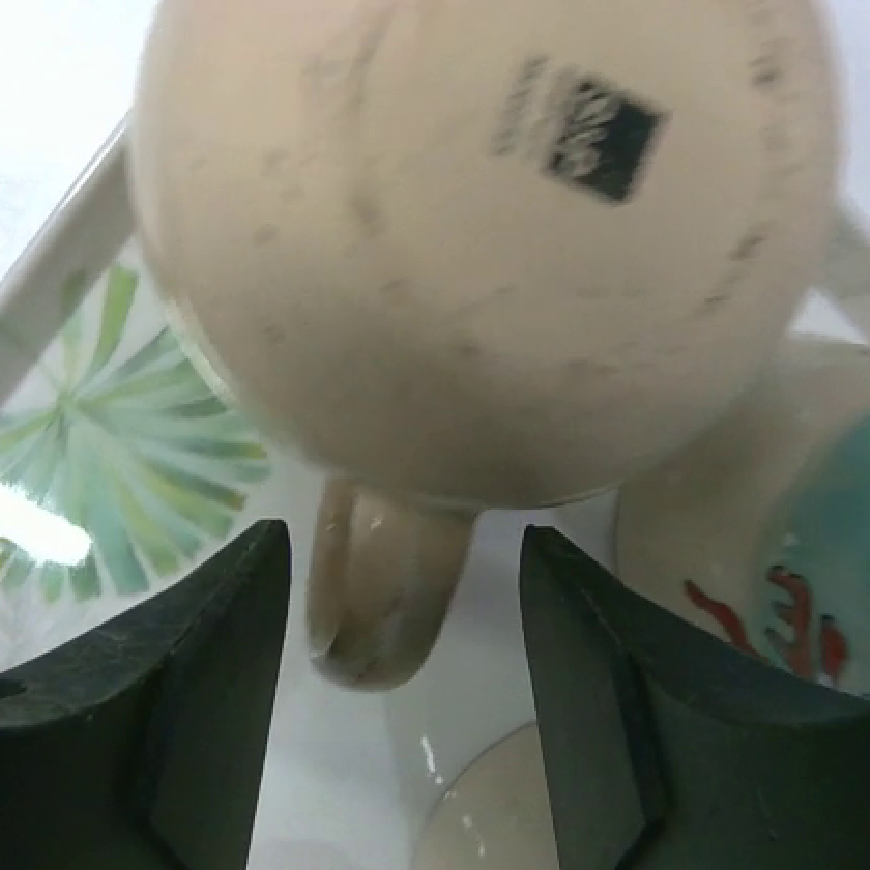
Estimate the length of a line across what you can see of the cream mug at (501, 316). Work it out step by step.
True size: about 7.2 cm
Edges: (172, 316), (790, 316)
Apparent size = 790 - 172 = 618 px
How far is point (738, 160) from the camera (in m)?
0.085
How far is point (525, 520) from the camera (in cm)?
19.2
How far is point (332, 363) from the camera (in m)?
0.089
